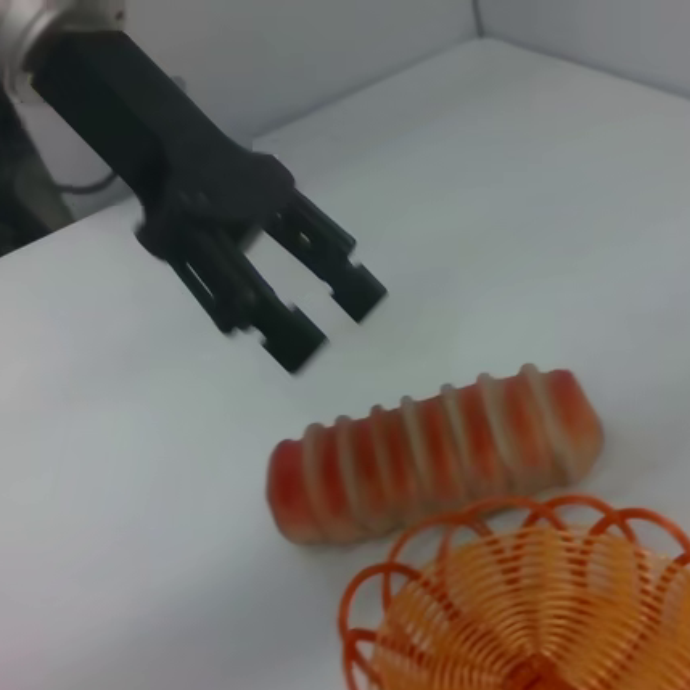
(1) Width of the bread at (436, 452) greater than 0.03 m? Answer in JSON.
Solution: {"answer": true}
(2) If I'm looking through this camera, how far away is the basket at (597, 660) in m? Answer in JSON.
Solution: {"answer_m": 0.382}
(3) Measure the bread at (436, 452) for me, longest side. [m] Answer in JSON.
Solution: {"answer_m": 0.164}
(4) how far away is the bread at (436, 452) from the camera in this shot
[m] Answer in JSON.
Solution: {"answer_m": 0.463}
